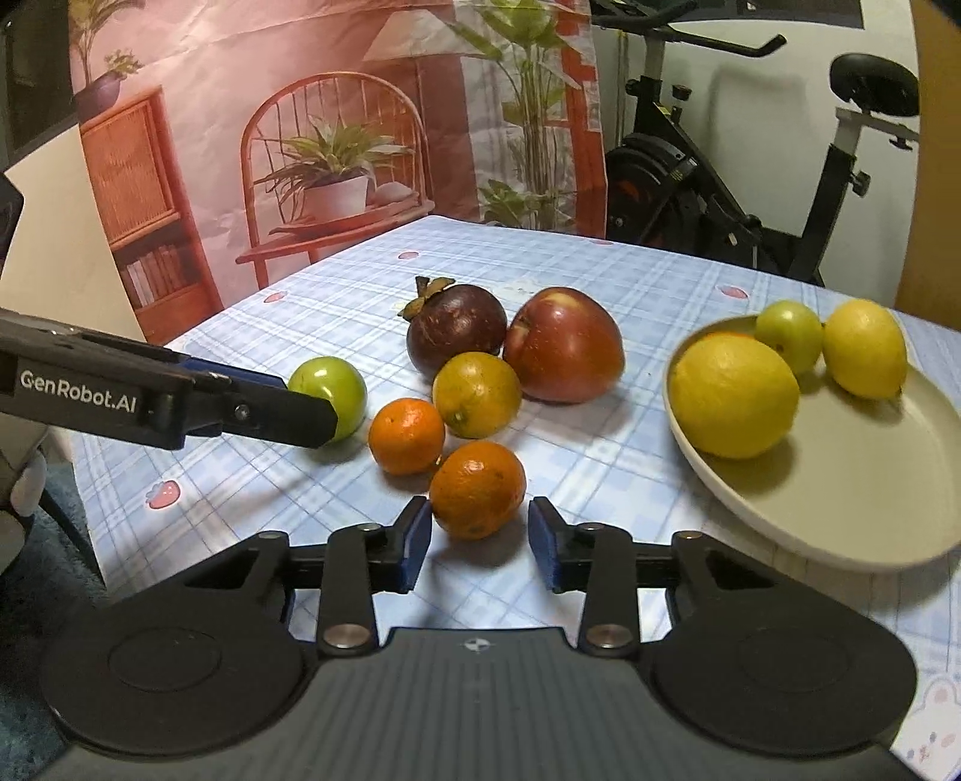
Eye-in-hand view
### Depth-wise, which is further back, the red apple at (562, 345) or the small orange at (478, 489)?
the red apple

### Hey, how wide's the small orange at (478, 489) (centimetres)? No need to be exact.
~3 centimetres

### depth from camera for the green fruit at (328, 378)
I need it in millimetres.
~221 millimetres

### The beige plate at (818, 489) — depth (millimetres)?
~159 millimetres

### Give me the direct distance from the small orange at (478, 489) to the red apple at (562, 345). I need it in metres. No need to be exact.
~0.09 metres

